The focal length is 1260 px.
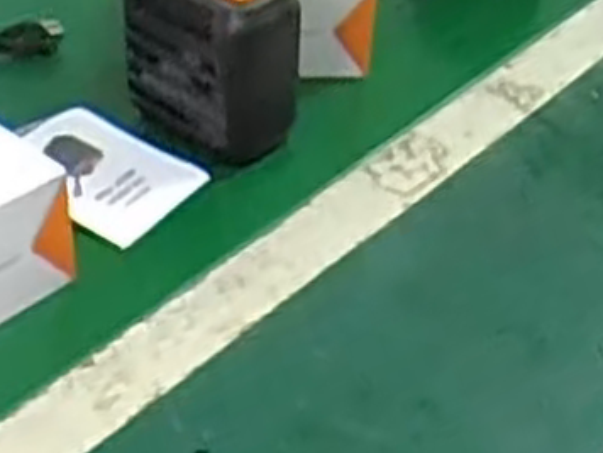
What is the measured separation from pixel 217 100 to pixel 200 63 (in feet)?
0.067

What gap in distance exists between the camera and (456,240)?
1.966 feet

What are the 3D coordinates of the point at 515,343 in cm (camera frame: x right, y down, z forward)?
(9.5, 5.2, 55.4)

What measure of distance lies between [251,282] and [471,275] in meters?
0.103

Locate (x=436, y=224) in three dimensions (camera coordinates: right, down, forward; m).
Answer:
(0.065, -0.001, 0.607)

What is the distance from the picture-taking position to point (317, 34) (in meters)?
0.690

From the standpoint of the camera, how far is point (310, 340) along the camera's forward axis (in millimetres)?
542

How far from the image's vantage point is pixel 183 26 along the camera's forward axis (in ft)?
2.014

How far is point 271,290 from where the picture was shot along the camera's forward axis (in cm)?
56.4

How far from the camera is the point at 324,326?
1.805 feet

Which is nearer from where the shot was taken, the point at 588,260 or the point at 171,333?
the point at 171,333

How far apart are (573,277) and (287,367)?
14.9cm

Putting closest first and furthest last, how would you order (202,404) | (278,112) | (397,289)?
(202,404), (397,289), (278,112)

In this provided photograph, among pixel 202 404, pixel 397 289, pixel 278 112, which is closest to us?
pixel 202 404

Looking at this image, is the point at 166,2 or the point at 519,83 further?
the point at 519,83

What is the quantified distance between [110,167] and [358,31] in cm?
16.2

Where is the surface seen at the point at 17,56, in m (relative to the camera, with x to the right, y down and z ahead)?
(-0.162, -0.097, 0.722)

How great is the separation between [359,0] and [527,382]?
0.252 metres

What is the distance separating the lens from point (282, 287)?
567mm

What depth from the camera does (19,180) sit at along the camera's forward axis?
53.8cm

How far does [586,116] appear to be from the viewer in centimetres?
67.9

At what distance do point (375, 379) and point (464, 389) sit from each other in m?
0.038
